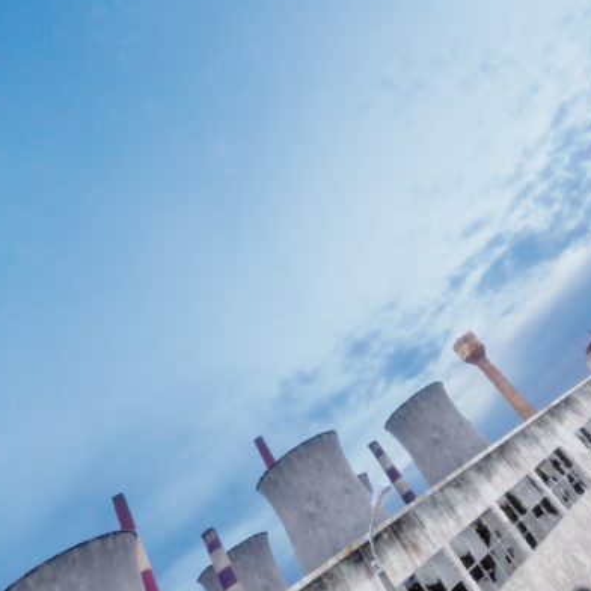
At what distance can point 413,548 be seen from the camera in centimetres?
2148

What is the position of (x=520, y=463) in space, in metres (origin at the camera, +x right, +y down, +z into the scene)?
(12.85, 9.26, 26.97)

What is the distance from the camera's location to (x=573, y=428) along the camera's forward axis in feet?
101

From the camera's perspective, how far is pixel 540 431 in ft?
96.4

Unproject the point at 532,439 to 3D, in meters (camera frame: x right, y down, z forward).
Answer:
(14.49, 8.50, 28.67)

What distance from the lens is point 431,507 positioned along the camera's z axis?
76.0 ft

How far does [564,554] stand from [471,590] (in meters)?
6.31

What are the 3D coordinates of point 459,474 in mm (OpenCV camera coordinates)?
(8420, 8781, 24517)

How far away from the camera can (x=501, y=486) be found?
83.3 ft

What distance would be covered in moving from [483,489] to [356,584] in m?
8.94

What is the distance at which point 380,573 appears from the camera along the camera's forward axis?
612 inches

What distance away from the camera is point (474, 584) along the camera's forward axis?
21.2 meters

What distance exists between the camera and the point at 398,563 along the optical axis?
2082cm

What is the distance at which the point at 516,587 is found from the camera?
71.4ft

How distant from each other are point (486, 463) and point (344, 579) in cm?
1071
